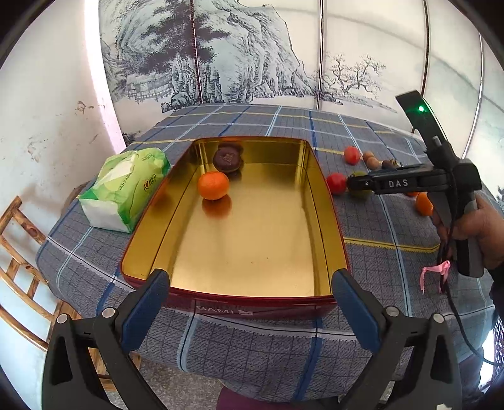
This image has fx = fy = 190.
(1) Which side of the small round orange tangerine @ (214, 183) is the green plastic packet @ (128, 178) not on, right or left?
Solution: right
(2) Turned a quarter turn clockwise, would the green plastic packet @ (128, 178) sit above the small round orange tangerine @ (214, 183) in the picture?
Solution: yes
